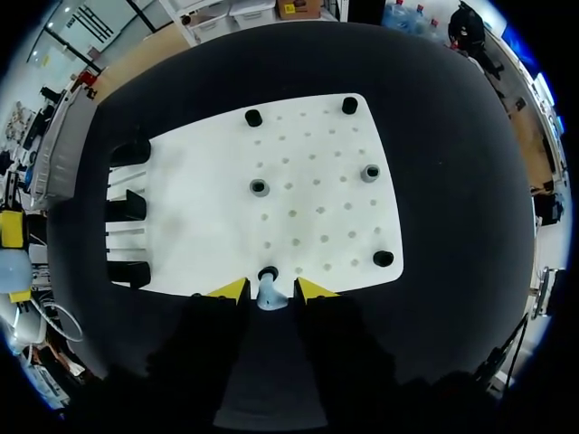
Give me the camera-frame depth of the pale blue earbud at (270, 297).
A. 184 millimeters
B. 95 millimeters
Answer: B.
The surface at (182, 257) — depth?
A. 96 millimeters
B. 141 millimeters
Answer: B.
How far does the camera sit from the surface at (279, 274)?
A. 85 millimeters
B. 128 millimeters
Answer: B.
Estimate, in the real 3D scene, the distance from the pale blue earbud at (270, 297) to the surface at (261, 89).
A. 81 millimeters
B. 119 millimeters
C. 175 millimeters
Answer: C.
